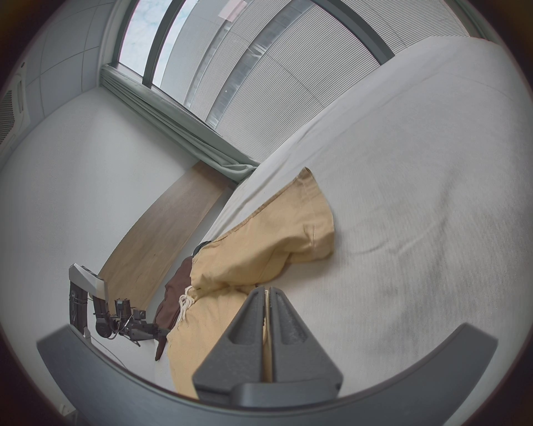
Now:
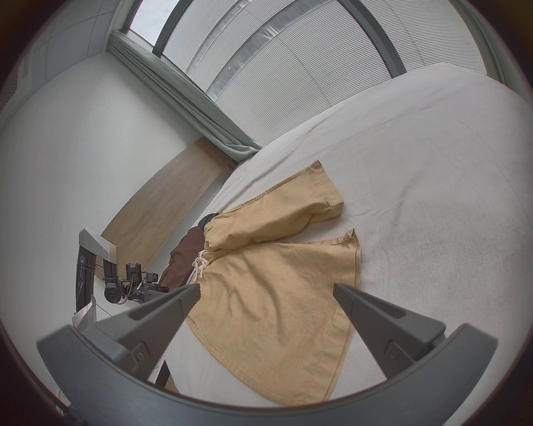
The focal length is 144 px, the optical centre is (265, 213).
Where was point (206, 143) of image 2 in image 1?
[203, 167]
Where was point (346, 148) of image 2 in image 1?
[341, 145]
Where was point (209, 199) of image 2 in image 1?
[210, 224]
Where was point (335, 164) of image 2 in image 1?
[328, 168]
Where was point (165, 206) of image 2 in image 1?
[165, 234]
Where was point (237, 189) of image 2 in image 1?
[232, 211]
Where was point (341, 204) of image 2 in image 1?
[331, 235]
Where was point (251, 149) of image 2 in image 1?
[249, 166]
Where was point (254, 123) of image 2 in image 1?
[249, 139]
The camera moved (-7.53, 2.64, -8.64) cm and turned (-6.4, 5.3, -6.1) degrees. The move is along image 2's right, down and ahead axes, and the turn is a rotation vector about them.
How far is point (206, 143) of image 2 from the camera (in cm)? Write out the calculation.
Same point in image 1: (203, 167)
Lens distortion: too large to triangulate
Depth ≈ 127.5 cm
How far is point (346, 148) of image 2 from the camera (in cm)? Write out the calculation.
Same point in image 1: (341, 145)
Lens distortion: too large to triangulate
Depth ≈ 34.4 cm
